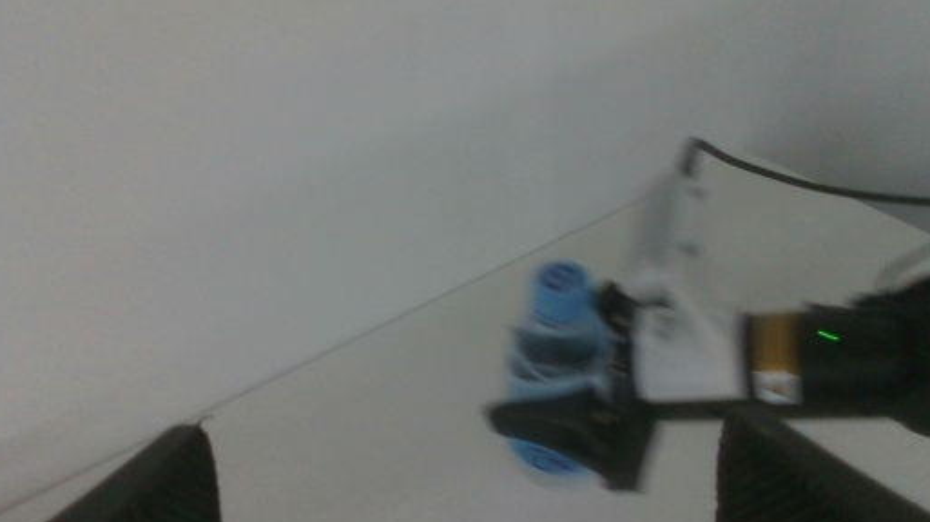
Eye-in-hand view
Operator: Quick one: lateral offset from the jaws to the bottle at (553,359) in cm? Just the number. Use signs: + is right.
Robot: 5.6
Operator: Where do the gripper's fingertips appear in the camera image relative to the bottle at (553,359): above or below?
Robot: below
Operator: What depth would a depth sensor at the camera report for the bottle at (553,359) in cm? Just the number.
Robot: 43.9
